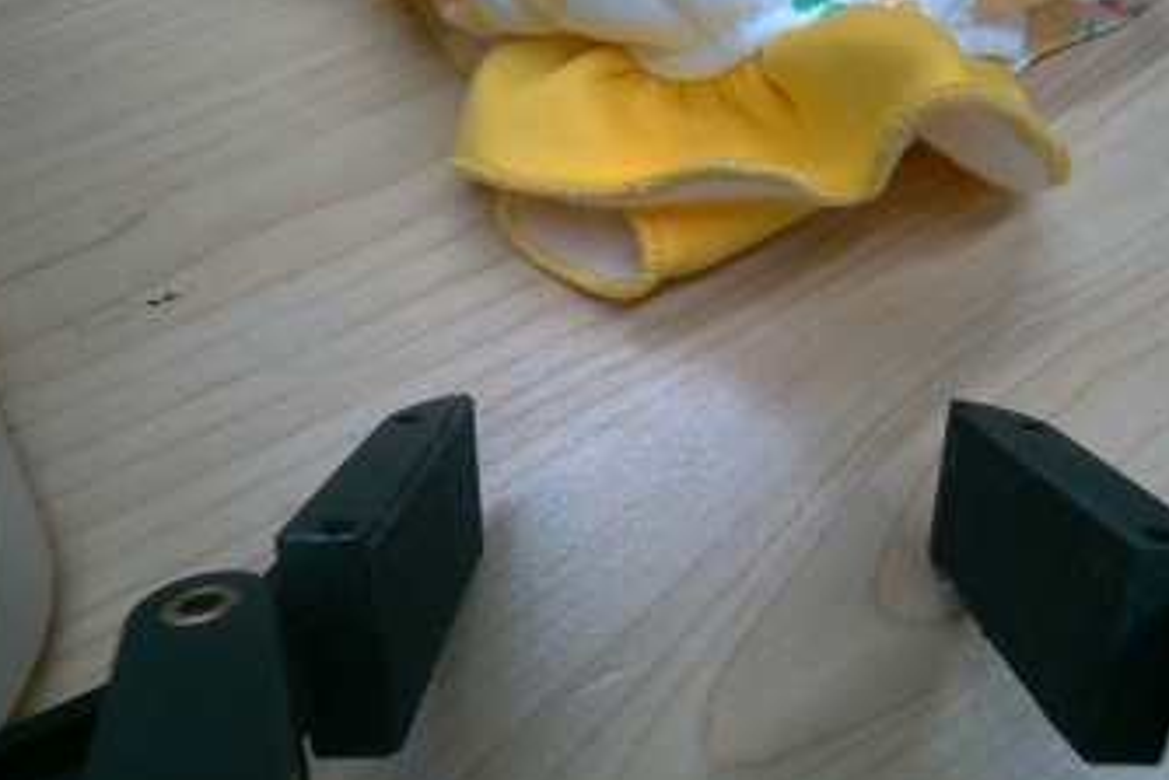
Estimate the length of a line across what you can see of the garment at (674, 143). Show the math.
Physical span: about 9.1 cm
Endpoints: (456, 143), (1062, 143)
Span in pixels = 1062 - 456 = 606 px
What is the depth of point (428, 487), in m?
0.075
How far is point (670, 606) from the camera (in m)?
0.102
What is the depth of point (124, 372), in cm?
12.0
